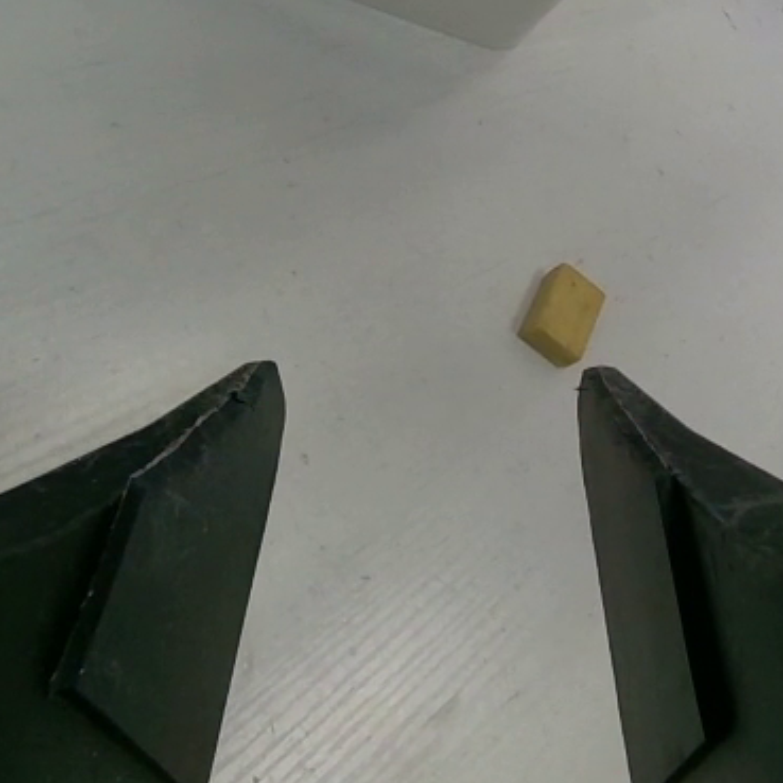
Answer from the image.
Query: I need to line up with the small yellow block at x=565, y=308. How far sideways?
1: left: 1.7 inches
2: right: 1.7 inches
Result: 2
Query: Along the approach direction, how far is the small yellow block at x=565, y=308 past the fingertips?
1: 2.2 inches
2: 4.2 inches
3: 1.1 inches
4: 0.6 inches
Result: 2
